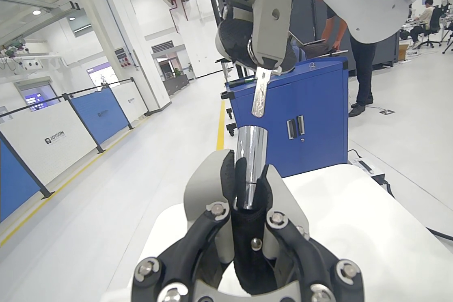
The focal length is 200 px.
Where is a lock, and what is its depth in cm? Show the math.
Location: (252, 155)
Edges: (247, 207), (252, 125)
Apparent size = sqrt((252 - 247)^2 + (207 - 125)^2) = 82 px
True size: about 5.1 cm
Distance from the camera = focal length * true size / apparent size = 200 * 5.1 / 82 = 12.4 cm
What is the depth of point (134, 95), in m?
5.183
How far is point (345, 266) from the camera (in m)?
0.074
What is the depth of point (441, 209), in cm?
106.3
